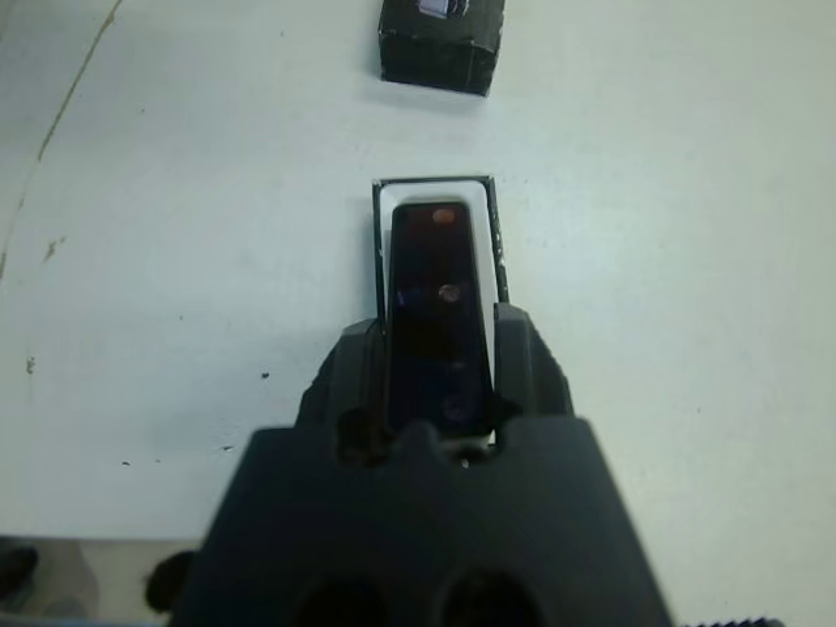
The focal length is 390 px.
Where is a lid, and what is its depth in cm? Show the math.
Pixel: (443, 34)
Endpoints: (379, 38), (499, 48)
Apparent size = sqrt((499 - 379)**2 + (48 - 38)**2) = 120 px
True size ~ 5.3 cm
Depth = focal length * true size / apparent size = 390 * 5.3 / 120 = 17.2 cm
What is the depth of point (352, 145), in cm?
18.1
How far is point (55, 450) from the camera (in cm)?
14.2
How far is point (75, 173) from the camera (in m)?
0.168
